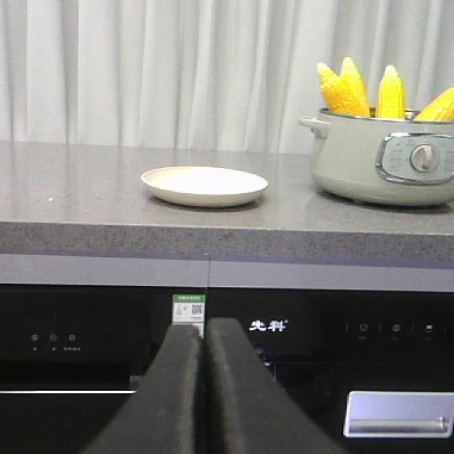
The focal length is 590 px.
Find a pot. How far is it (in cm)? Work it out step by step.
Position in the image: (377, 160)
Endpoints: (389, 203), (392, 119)
Span in the image = √((392 − 389)² + (203 − 119)²) = 84 px
Real span ≈ 12.4 cm
Depth = focal length × real span / span in the image = 590 × 12.4 / 84 = 87.1 cm
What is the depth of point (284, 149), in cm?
138.0
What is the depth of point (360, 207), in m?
0.89
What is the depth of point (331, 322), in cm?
81.9
